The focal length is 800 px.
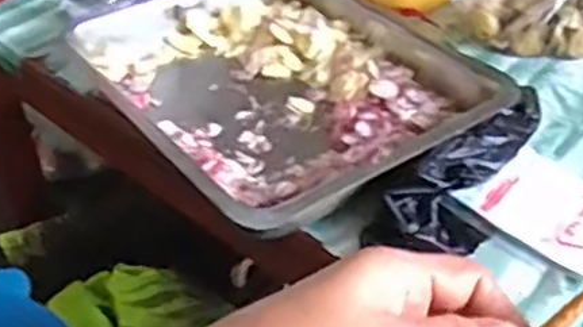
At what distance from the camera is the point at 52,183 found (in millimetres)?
1098

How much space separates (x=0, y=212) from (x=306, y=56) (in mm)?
554

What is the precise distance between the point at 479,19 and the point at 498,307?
1.581ft

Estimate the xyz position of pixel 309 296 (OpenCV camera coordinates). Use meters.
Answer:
(0.007, 0.050, 0.300)

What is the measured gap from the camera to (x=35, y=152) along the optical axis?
109.6 centimetres

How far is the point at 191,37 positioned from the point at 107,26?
0.080 m

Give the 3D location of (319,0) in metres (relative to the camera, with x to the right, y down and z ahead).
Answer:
(0.028, -0.162, 0.798)

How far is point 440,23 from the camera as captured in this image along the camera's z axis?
2.639 feet

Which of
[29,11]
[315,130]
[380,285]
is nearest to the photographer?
[380,285]

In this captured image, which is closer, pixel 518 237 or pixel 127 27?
pixel 518 237

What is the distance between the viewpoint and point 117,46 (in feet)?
2.410

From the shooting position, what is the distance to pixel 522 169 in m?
0.594

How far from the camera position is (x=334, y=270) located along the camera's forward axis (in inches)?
12.20

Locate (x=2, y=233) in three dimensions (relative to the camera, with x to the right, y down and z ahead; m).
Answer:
(-0.382, 0.092, 1.060)

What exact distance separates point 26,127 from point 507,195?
74.1 centimetres

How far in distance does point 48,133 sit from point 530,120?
0.713 meters

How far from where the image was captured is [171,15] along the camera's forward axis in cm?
75.9

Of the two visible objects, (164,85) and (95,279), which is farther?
(95,279)

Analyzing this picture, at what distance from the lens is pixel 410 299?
311mm

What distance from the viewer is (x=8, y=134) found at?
1117 millimetres

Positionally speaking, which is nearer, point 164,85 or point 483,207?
point 483,207

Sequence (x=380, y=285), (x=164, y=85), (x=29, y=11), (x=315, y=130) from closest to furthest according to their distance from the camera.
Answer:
1. (x=380, y=285)
2. (x=315, y=130)
3. (x=164, y=85)
4. (x=29, y=11)

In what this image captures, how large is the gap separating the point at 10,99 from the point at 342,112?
0.634 metres
